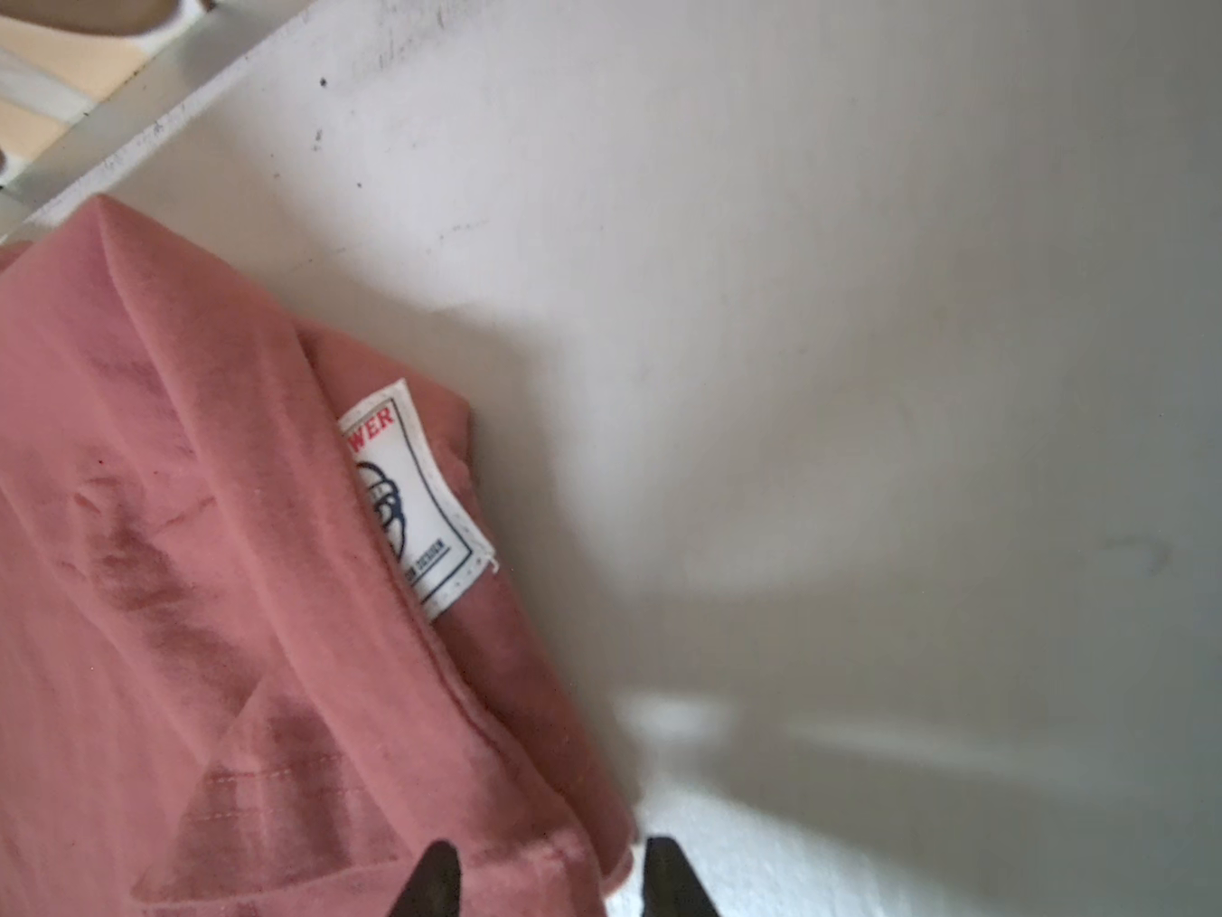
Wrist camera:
[INFO] max dimension of the white label located at x=434, y=536: 1.5in
[INFO] breadth of the white label located at x=434, y=536: 0.6in
[INFO] foreground pick, the white label located at x=434, y=536 vs the red cloth located at x=169, y=562: The white label
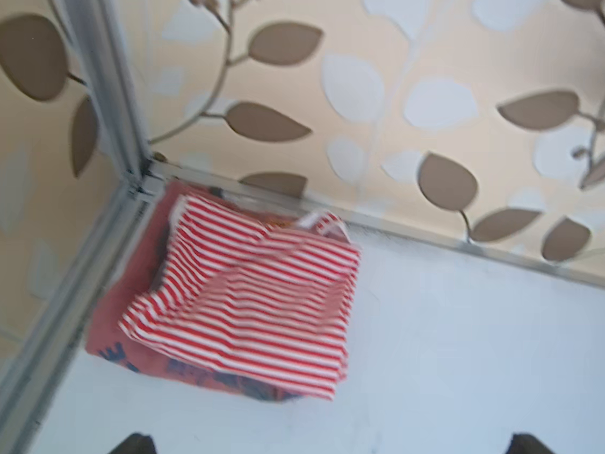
[INFO] breadth of the striped cloth located at x=249, y=307: 7.5in
